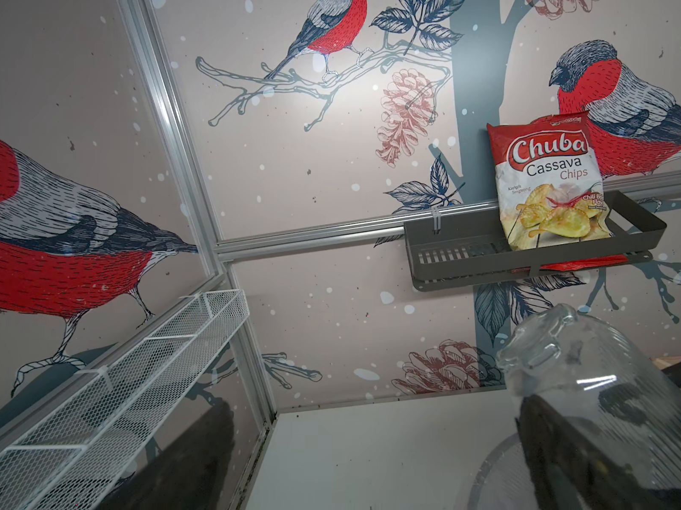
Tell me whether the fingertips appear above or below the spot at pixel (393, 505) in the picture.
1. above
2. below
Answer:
1. above
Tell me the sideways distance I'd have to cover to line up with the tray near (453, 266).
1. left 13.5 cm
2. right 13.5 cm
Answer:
2. right 13.5 cm
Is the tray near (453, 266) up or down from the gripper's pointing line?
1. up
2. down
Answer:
2. down
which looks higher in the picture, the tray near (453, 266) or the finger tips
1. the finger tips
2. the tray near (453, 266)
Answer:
2. the tray near (453, 266)
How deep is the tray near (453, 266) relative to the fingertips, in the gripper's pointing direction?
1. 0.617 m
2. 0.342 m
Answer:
2. 0.342 m
